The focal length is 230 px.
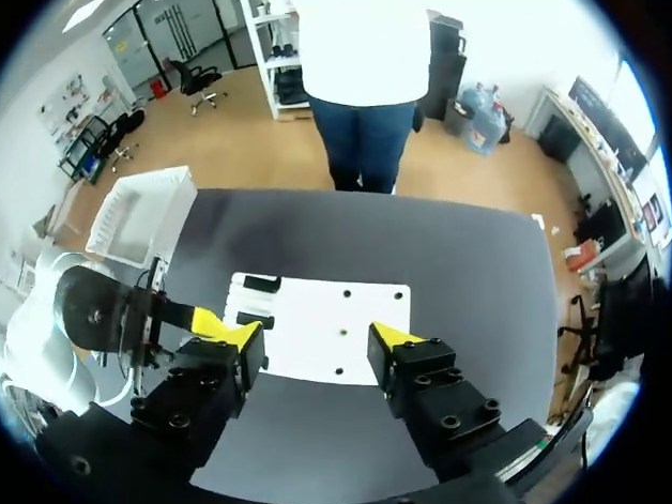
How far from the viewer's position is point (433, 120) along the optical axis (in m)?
1.686

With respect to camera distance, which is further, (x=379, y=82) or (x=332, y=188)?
(x=332, y=188)

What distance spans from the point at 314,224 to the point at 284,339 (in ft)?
0.686

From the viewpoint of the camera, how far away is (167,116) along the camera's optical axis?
215.7 centimetres

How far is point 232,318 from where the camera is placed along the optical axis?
13.30 inches

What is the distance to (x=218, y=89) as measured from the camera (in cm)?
226.2

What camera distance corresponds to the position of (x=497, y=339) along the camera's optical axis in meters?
0.304

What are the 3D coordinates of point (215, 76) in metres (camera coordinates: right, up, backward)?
(-1.321, 1.971, -1.693)

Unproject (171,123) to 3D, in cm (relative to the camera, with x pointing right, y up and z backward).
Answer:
(-212.3, 167.5, -201.6)

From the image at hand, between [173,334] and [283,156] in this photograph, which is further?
[283,156]

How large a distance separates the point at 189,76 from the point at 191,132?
681 millimetres

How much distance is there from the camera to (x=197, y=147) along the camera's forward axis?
171.4 cm

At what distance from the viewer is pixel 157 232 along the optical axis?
1.107 ft

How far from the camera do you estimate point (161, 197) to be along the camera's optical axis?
46.6 centimetres

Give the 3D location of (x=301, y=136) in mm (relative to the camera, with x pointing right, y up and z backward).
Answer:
(-270, 927, -1637)

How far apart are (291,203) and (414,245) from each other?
246 mm

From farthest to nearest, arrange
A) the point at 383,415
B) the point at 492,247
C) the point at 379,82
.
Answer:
1. the point at 379,82
2. the point at 492,247
3. the point at 383,415

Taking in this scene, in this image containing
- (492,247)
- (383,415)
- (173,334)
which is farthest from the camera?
(492,247)

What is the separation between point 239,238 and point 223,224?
0.057 meters

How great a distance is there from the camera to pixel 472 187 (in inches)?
53.53

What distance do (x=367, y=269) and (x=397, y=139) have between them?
529 millimetres

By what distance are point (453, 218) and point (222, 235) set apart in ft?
1.510

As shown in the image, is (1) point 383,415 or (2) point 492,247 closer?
(1) point 383,415
